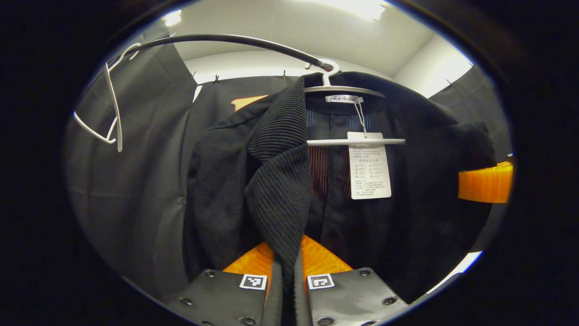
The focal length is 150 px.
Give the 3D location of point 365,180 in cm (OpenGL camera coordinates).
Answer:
(8.9, -2.3, -15.7)

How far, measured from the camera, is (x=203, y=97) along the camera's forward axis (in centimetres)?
85.3

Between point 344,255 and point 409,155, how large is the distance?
0.16m

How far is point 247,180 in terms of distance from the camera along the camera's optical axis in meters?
0.14

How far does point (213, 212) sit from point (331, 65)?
0.30m

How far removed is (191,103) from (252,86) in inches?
17.97

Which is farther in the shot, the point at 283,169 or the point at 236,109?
the point at 236,109

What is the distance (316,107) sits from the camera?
18.9 centimetres

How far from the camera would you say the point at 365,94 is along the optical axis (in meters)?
0.18

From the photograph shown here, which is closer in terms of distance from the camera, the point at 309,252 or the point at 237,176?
the point at 309,252

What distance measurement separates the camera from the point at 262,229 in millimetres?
100

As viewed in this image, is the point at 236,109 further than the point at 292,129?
Yes

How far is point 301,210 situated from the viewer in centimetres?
10.7

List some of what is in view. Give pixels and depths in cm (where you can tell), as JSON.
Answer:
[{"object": "empty white hanger", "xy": [114, 107]}, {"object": "black jacket", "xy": [223, 191], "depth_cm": 12.4}, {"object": "paper tag", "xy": [370, 171], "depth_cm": 15.8}, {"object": "black rail", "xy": [233, 39]}]

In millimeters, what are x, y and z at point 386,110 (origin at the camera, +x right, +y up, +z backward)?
(132, 82, -161)

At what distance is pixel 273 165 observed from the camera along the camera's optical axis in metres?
0.12

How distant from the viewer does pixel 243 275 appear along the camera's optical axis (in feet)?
0.19
